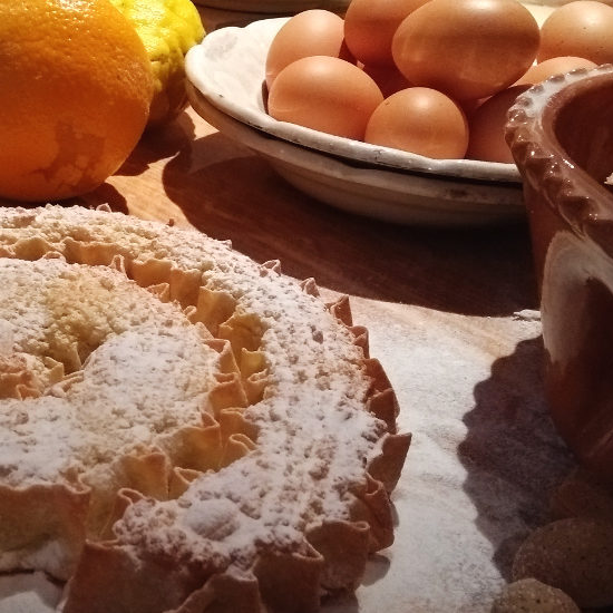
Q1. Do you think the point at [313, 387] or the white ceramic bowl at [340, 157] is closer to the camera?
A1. Going with the point at [313, 387].

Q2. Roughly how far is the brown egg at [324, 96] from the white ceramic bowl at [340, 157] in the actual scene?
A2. Somewhere around 47 millimeters.

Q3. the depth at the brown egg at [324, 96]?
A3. Its depth is about 581 millimeters.

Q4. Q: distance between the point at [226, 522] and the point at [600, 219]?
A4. Just about 151 millimeters.

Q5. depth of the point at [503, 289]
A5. Maybe 551 millimeters.

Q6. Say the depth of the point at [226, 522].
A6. I'd estimate 381 millimeters.

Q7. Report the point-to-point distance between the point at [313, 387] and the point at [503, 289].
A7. Somewhere around 161 millimeters.

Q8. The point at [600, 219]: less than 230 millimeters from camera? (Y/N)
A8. N

